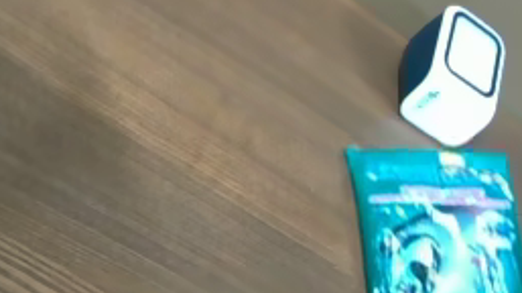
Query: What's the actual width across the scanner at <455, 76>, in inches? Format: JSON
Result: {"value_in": 4.5}
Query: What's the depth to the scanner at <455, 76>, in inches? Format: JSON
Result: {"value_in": 26.1}
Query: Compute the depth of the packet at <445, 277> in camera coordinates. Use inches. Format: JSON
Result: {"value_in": 21.0}
